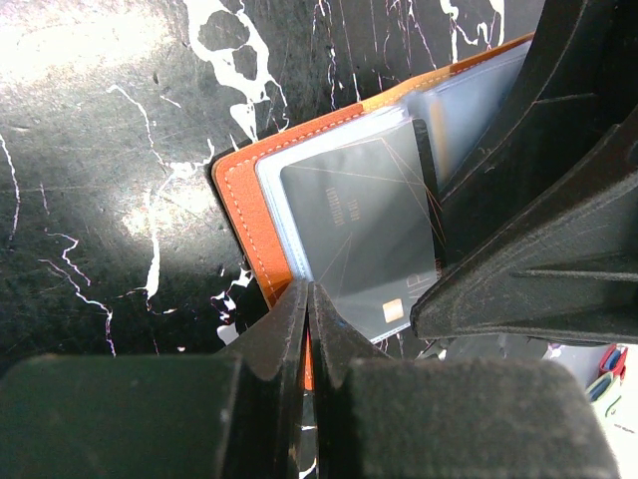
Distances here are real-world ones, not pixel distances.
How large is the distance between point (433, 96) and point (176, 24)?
0.088 m

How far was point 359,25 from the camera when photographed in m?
0.152

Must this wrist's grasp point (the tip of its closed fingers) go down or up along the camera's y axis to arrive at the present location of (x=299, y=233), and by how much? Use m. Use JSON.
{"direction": "up", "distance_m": 0.022}

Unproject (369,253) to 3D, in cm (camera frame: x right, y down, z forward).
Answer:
(2.2, 0.4, 15.2)

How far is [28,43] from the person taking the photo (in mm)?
88

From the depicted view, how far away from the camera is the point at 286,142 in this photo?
5.18 inches

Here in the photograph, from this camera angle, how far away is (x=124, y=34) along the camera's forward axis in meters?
0.100

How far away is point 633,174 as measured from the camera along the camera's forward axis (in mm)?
96

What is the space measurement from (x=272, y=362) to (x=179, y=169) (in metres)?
0.068

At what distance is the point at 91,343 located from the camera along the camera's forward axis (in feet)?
0.354

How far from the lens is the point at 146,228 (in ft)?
0.369

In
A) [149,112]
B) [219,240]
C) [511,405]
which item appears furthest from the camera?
[219,240]

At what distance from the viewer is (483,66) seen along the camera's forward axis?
0.486 ft

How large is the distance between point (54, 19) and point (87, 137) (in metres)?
0.027

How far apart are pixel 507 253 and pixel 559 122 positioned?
0.189 feet

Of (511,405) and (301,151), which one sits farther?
(301,151)

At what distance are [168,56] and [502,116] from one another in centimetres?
11.6

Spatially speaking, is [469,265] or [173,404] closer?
[173,404]

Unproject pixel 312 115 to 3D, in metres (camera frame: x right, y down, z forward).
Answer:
(0.000, -0.047, 0.144)

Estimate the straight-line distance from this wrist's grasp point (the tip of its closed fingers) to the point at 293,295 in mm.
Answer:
27

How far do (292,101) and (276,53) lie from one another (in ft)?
0.053

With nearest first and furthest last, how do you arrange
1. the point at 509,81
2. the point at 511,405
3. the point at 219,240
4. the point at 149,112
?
the point at 511,405 < the point at 149,112 < the point at 219,240 < the point at 509,81

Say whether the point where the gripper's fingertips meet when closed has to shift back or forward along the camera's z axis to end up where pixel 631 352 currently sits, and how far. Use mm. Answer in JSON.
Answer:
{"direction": "forward", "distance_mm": 499}

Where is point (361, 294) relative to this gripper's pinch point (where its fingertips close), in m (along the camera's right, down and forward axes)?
(0.022, 0.003, 0.009)

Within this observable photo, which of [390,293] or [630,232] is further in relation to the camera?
[390,293]

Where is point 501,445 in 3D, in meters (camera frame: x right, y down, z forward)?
(0.015, 0.016, 0.030)

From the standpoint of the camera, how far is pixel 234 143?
0.413 ft
